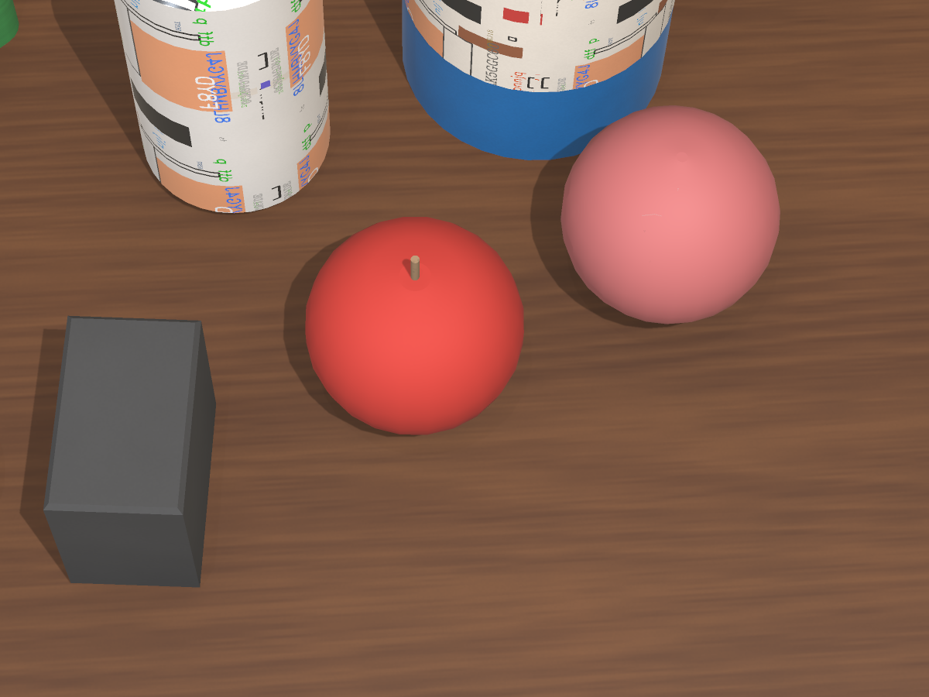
How far do you reckon pixel [440, 84] is from the ball seen at [670, 214]?
A. 21.0 cm B. 14.8 cm C. 29.9 cm D. 10.4 cm
Answer:
D.
camera to the ball seen at [670, 214] distance pls
A. 43.3 cm B. 64.1 cm
Answer:
B.
Find the real distance, not the image one, between the block seen at [131, 451] and pixel [121, 81].
A. 36.4 cm B. 17.2 cm C. 76.7 cm
Answer:
B.
checking depth order, the block seen at [131, 451] or pixel [440, 84] nearer the camera?
A. pixel [440, 84] B. the block seen at [131, 451]
Answer:
B.
Report the depth value at pixel [287, 84].
A. 201.9 cm B. 65.2 cm C. 95.0 cm D. 138.5 cm
Answer:
B.
Range to pixel [603, 172]?
A. 65.1 cm B. 147.7 cm C. 222.3 cm D. 98.1 cm
Answer:
A.
